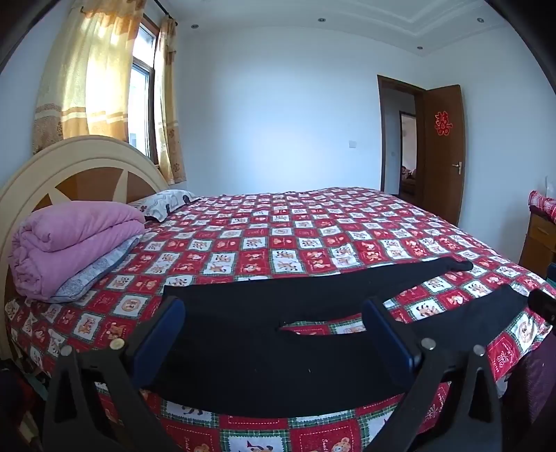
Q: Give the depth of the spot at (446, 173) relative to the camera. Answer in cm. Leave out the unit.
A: 197.7
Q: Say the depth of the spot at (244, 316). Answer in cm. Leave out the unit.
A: 38.5
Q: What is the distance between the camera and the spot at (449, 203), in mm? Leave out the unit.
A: 2018
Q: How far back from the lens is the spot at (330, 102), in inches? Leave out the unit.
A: 84.0
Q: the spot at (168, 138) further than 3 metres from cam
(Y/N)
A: N
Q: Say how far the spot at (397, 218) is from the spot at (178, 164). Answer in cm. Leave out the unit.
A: 183.1
